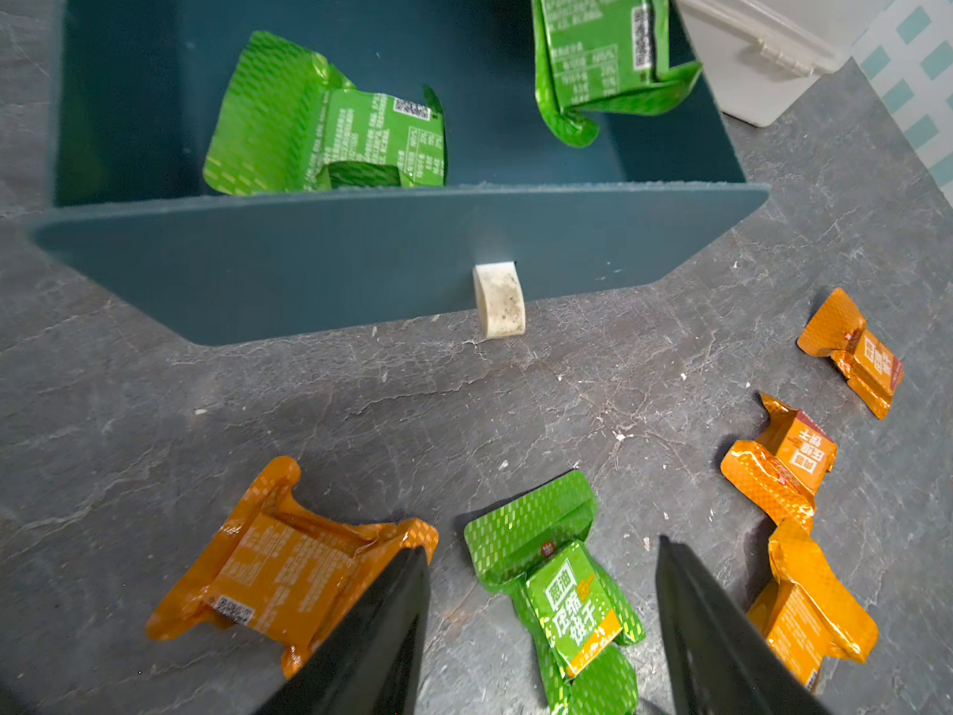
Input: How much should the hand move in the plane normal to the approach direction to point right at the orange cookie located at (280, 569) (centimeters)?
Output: left 9.8 cm, then down 5.3 cm
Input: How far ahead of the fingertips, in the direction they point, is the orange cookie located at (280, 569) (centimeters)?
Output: approx. 3.8 cm
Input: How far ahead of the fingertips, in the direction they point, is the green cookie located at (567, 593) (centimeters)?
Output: approx. 5.1 cm
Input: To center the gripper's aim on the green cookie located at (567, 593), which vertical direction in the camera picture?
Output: down
